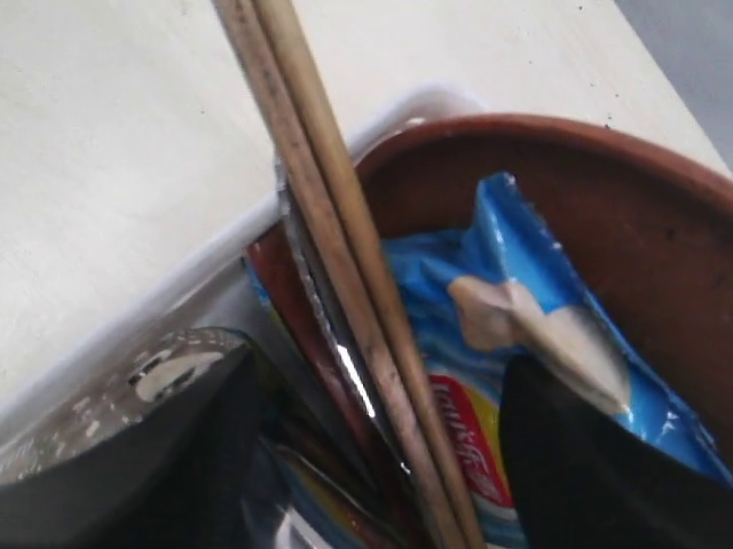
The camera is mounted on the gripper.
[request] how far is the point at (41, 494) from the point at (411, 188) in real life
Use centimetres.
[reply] 10.4
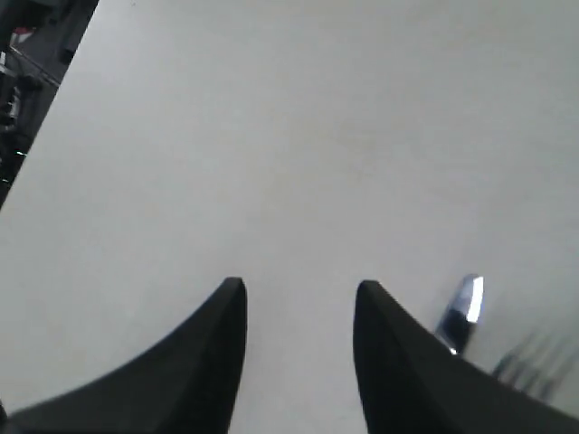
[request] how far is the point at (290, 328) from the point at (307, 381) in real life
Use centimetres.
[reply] 3.0
